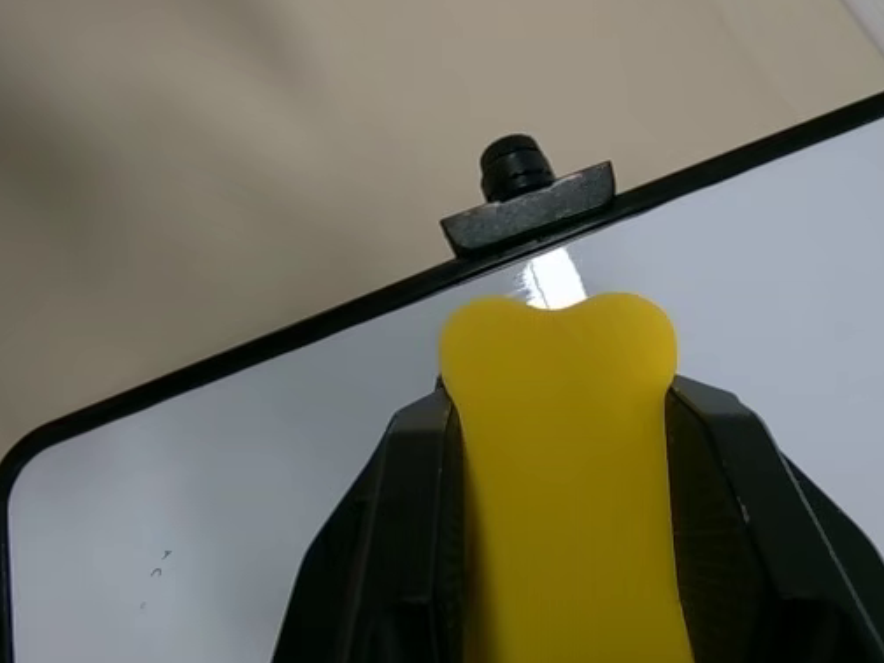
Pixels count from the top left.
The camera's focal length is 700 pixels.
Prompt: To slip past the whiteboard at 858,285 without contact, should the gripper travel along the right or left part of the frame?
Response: left

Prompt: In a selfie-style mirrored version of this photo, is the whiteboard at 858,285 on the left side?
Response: yes

